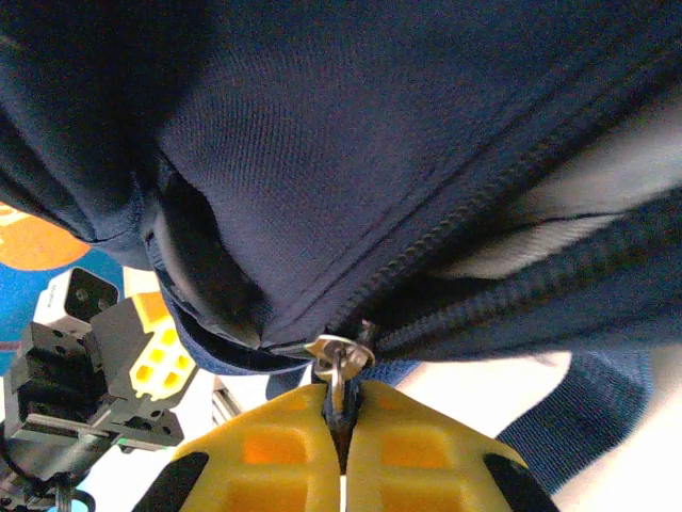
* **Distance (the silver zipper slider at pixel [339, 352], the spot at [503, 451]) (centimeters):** 3
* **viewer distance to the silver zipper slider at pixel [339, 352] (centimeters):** 8
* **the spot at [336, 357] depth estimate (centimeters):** 8
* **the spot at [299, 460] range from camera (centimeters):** 7
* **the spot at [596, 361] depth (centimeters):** 13
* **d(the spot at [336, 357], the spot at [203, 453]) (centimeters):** 3
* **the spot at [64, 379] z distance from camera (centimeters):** 23
